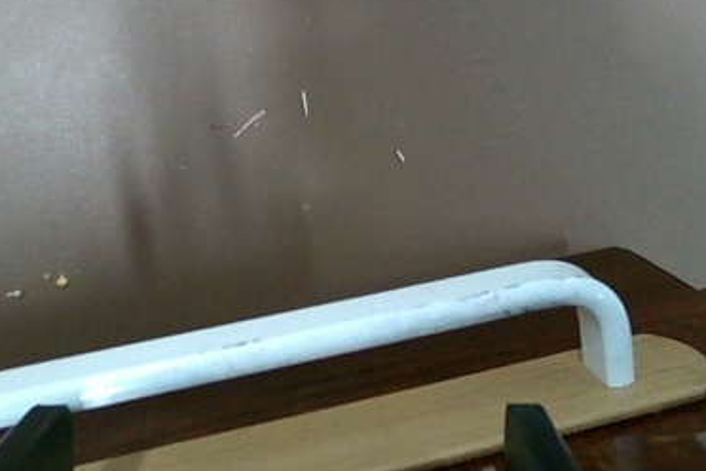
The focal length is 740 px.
Operator: How far should I advance the hand so its fingertips are level with the white handle?
Robot: 6 millimetres
Operator: Is the white handle left or right of the robot hand?
Robot: left
